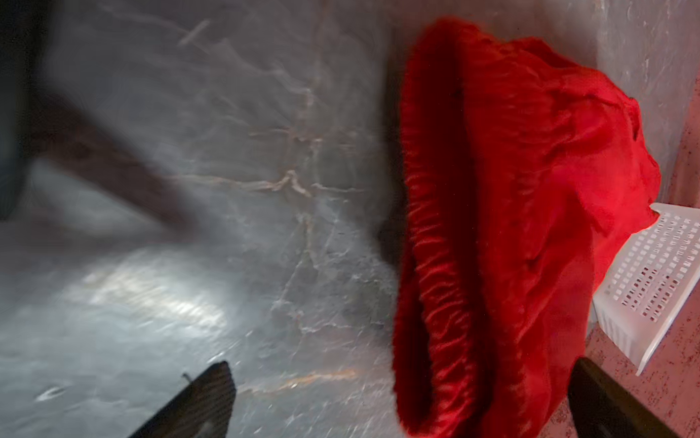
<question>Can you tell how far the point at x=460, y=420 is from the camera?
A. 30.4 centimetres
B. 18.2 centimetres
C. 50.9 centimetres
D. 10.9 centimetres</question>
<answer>D</answer>
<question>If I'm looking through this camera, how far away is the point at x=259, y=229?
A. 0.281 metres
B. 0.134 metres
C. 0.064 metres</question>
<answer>B</answer>
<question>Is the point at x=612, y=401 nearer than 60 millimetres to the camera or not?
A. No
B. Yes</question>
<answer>A</answer>
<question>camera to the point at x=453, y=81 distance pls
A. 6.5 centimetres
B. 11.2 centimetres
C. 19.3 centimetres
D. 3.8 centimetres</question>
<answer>B</answer>
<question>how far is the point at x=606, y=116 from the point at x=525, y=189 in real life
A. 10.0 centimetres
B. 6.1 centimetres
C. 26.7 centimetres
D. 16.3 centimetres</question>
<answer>B</answer>
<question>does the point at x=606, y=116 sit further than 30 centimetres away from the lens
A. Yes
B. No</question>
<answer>B</answer>
